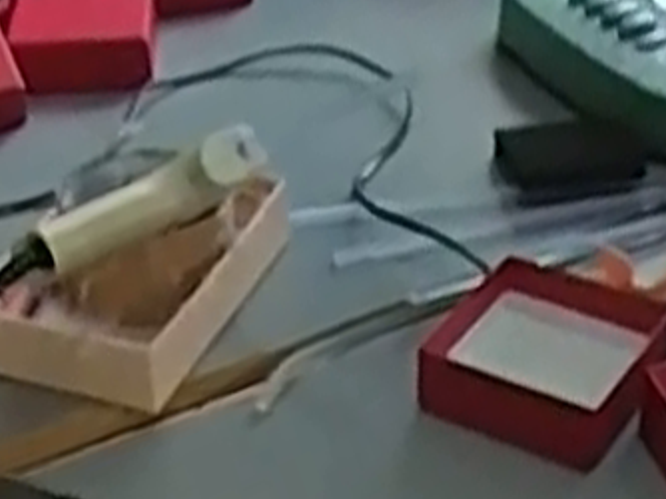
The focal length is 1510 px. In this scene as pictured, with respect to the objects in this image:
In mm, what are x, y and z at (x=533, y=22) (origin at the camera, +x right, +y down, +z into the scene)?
(132, -149, 1002)

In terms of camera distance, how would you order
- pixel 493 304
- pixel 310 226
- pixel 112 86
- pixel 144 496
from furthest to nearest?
pixel 112 86 → pixel 310 226 → pixel 493 304 → pixel 144 496

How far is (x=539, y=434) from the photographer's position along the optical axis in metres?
0.665

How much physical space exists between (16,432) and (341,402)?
0.149m

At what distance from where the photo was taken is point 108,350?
26.57 inches

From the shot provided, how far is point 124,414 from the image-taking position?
703 millimetres

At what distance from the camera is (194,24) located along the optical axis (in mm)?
1108

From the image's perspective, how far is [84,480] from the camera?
66.3 centimetres

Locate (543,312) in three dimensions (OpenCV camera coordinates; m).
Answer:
(0.102, 0.030, 0.730)

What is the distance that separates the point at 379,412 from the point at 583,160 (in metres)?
0.238

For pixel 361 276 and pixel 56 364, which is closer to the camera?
pixel 56 364

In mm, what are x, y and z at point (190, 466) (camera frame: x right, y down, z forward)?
(-63, 96, 673)

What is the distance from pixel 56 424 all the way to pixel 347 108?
315 mm

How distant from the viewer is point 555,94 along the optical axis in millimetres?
1025

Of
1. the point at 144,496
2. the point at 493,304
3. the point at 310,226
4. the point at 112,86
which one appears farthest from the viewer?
the point at 112,86

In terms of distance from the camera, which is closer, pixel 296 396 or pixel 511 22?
pixel 296 396

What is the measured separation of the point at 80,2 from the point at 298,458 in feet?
1.602

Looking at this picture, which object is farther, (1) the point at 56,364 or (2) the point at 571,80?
(2) the point at 571,80

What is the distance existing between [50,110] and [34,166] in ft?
0.280

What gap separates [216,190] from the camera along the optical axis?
699 millimetres

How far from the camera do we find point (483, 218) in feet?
2.731

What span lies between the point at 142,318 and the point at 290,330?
0.239ft

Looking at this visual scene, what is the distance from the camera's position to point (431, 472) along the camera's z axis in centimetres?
66.1
